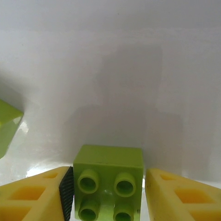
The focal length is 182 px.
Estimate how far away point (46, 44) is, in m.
0.091
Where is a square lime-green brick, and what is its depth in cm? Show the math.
Location: (108, 177)
Endpoints: (74, 182), (142, 182)
Size in the image = 142 - 74 = 68 px
True size ≈ 3.1 cm
Distance = focal length * true size / size in the image = 182 * 3.1 / 68 = 8.3 cm
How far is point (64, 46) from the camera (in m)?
0.090
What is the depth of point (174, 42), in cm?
8.4
